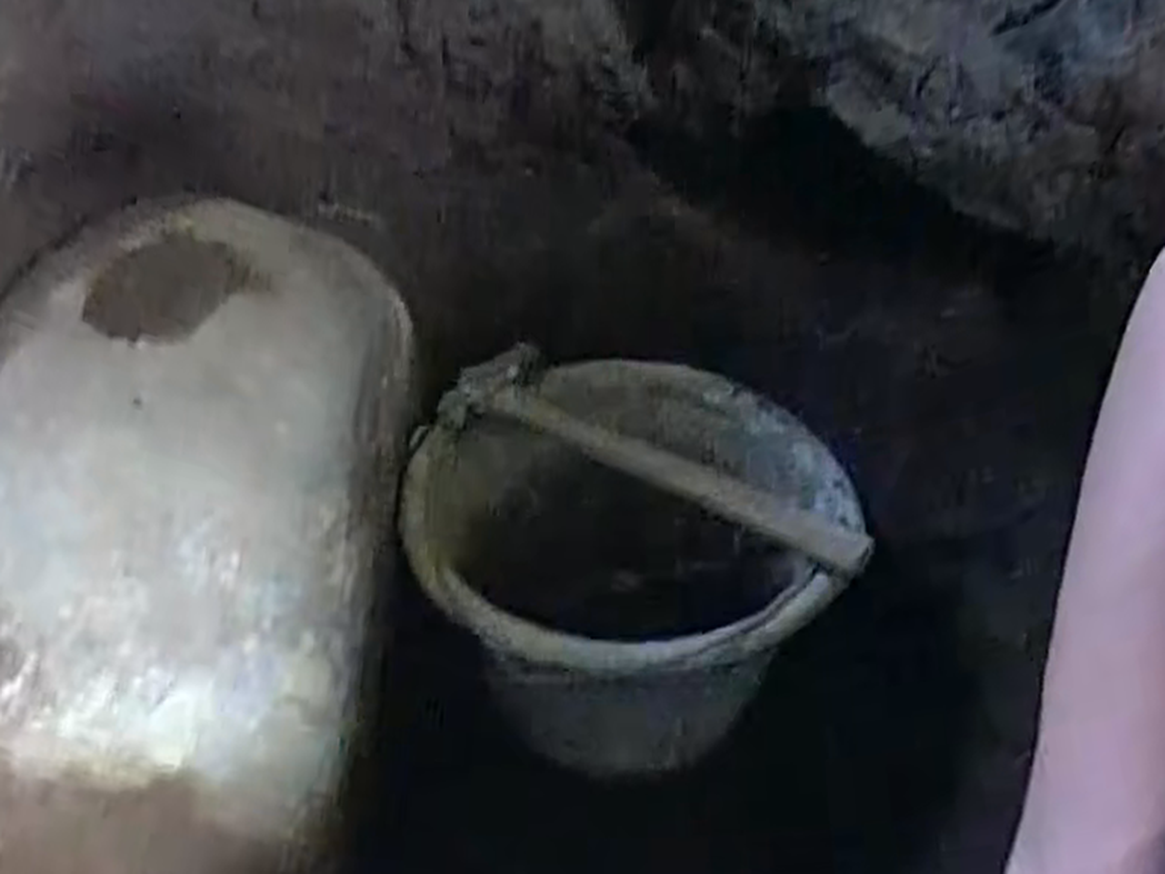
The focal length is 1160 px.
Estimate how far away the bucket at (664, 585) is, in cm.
66.2
